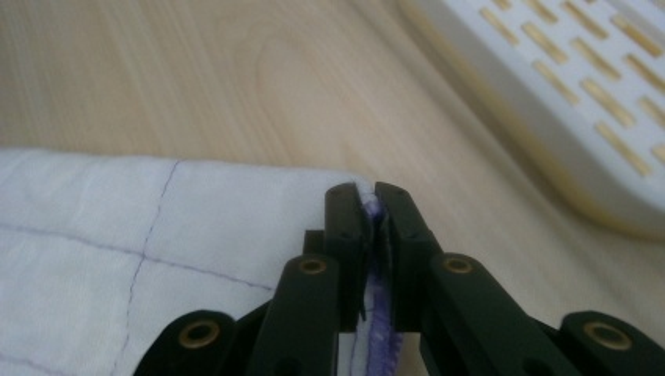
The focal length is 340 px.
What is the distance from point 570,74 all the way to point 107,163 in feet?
0.620

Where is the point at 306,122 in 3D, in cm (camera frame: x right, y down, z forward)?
(-1.1, -2.8, 14.6)

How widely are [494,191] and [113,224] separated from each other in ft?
0.472

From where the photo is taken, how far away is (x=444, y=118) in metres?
0.137

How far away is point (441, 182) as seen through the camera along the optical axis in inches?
5.09

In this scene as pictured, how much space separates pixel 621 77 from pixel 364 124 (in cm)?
9.2

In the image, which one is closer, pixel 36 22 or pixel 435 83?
pixel 435 83

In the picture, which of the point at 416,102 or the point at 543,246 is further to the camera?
the point at 416,102

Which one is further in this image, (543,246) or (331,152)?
(331,152)

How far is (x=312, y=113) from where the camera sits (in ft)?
0.482

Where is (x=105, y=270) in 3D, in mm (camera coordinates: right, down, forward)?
(-80, 29, 120)

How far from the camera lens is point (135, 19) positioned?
181 millimetres

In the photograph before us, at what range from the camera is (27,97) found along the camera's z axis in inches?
6.89

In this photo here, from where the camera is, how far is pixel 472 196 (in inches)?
4.95

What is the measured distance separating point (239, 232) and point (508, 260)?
9.3 cm

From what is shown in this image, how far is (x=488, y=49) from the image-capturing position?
11.7 cm

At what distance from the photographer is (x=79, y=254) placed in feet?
0.412
